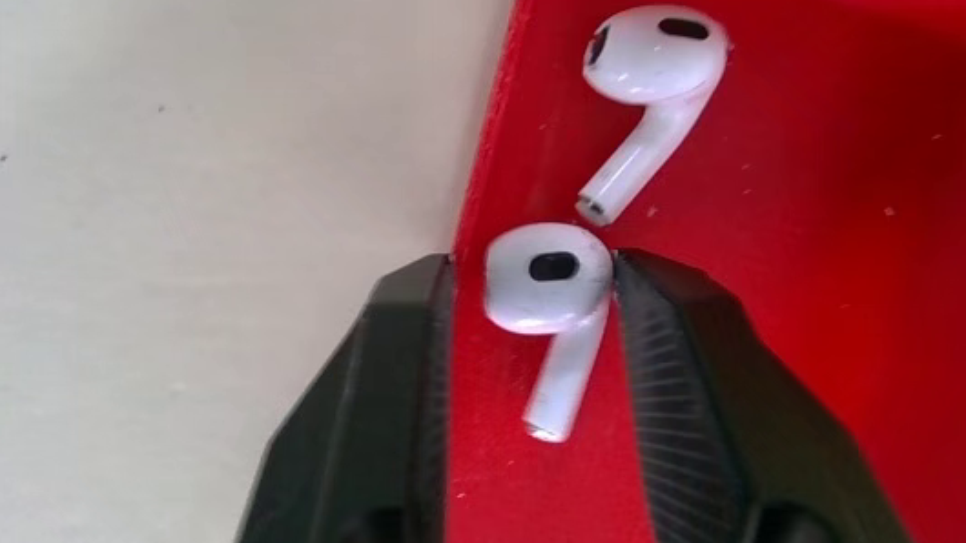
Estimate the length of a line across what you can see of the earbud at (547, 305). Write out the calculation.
Physical span ≈ 3.4 cm
Edges: (541, 439), (551, 222)
Span in pixels = √((551 − 541)² + (439 − 222)²) = 217 px
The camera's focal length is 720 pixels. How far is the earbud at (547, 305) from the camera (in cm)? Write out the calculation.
Depth = focal length × physical span ÷ span in pixels = 720 × 3.4 ÷ 217 = 11.3 cm
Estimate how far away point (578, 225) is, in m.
0.11
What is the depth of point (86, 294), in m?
0.11
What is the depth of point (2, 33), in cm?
10.4
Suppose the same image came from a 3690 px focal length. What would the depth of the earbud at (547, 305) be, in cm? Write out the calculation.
Depth = focal length × physical span ÷ span in pixels = 3690 × 3.4 ÷ 217 = 57.8 cm
